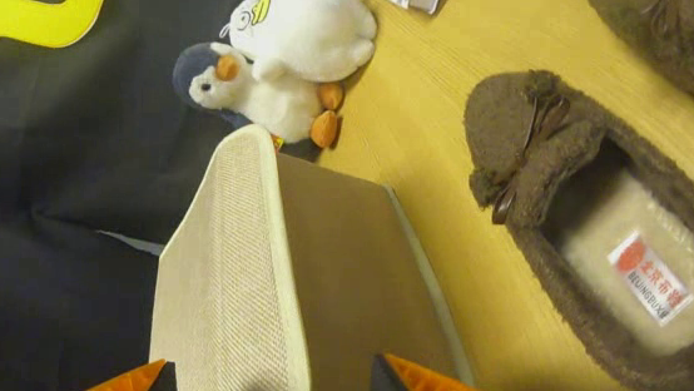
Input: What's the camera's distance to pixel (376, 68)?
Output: 19.2 inches
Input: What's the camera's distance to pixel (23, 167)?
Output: 32.7 inches
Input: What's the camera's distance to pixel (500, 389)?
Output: 9.7 inches
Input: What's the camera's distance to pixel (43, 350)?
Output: 25.9 inches
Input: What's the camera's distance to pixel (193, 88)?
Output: 18.9 inches
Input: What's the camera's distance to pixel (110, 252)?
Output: 37.4 inches
